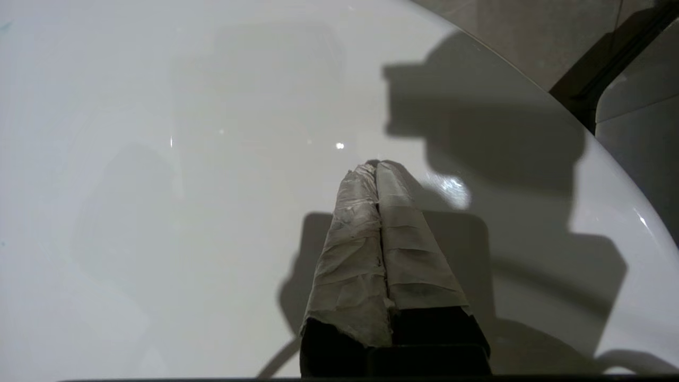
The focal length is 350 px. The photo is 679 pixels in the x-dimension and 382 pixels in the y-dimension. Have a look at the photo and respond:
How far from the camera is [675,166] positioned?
1.085 feet

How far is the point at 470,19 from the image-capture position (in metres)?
0.538

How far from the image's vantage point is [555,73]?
0.525m

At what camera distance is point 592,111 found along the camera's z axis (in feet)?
1.114

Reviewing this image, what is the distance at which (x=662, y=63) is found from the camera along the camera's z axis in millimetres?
318

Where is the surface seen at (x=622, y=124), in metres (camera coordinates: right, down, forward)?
(0.278, -0.071, 0.331)

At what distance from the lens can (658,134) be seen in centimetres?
32.7

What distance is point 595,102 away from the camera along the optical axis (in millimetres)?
337

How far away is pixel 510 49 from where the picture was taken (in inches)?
20.73

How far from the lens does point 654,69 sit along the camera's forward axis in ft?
1.048
